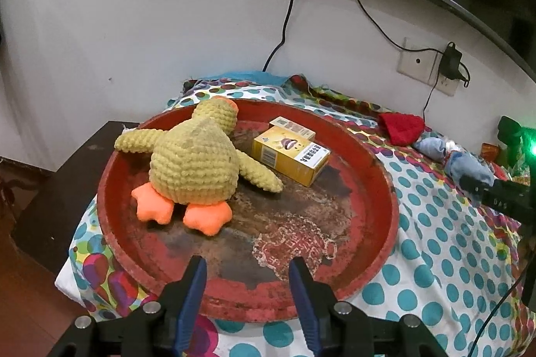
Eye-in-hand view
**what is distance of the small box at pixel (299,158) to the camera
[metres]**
0.27 metres

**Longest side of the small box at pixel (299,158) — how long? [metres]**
0.09 metres

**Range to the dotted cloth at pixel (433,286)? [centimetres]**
17 centimetres

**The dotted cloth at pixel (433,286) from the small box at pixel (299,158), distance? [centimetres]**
21 centimetres

